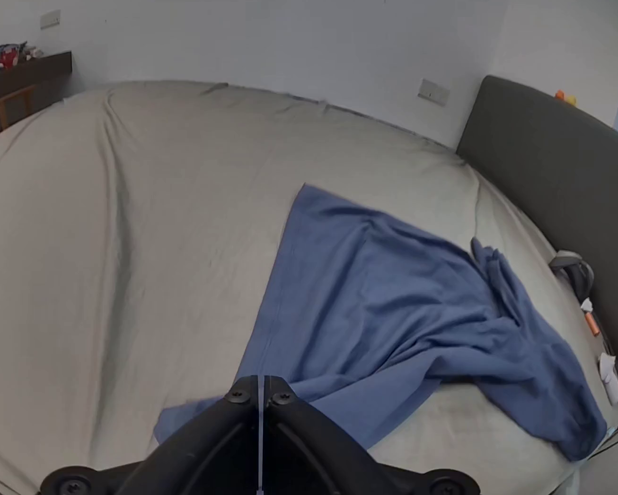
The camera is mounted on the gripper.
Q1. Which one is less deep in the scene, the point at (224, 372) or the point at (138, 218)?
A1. the point at (224, 372)

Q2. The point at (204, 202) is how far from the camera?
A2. 36.5 centimeters

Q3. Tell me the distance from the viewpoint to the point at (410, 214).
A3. 51.6 centimeters

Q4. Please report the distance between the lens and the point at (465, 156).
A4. 127.3 centimeters

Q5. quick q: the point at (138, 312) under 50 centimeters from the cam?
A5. yes

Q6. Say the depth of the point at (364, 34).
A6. 101.9 centimeters

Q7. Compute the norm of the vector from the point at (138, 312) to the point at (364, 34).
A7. 141.3 centimeters

